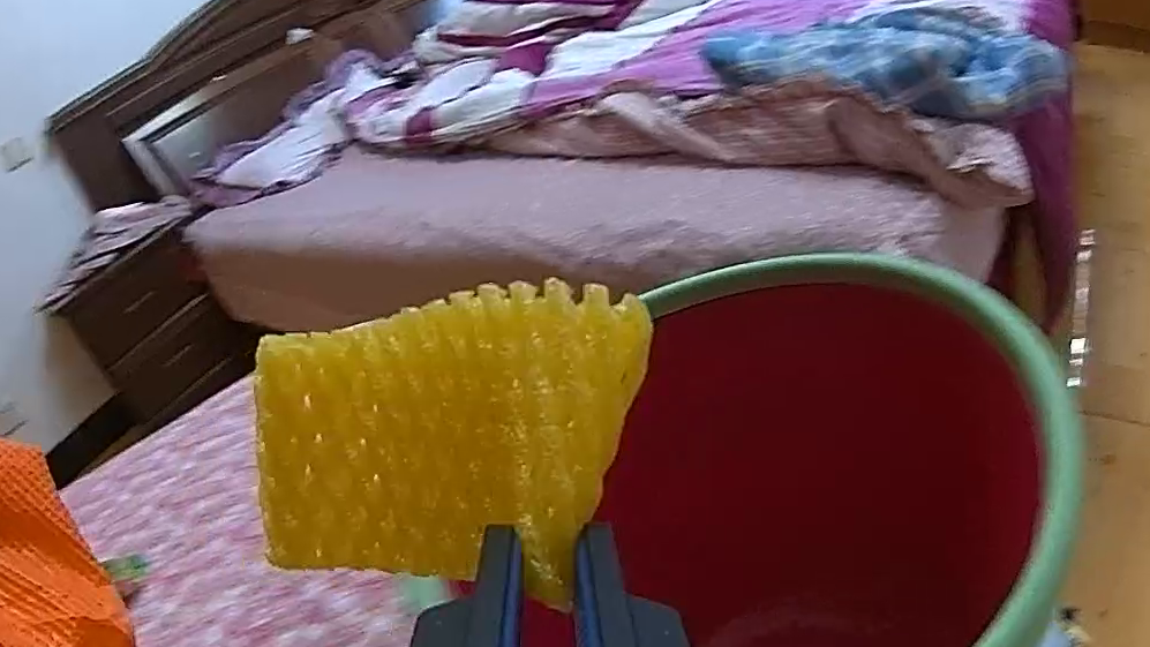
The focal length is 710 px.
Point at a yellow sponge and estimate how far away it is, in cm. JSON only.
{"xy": [408, 431], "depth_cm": 13.3}
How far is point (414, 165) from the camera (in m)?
1.362
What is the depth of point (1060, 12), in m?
0.896
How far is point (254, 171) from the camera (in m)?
1.853
